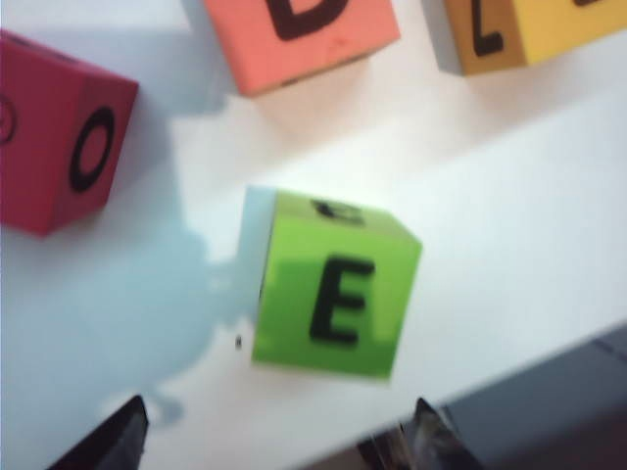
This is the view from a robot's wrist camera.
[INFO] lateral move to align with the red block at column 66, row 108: left 6.3 cm
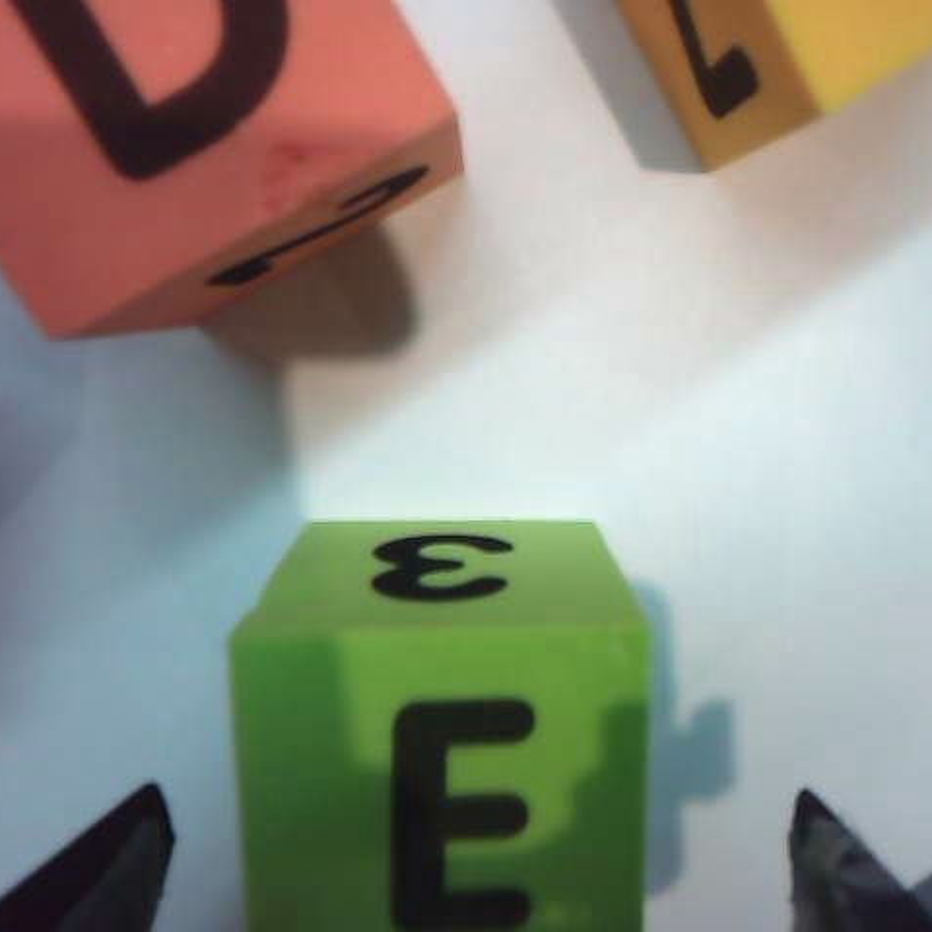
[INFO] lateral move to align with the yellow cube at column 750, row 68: right 3.1 cm
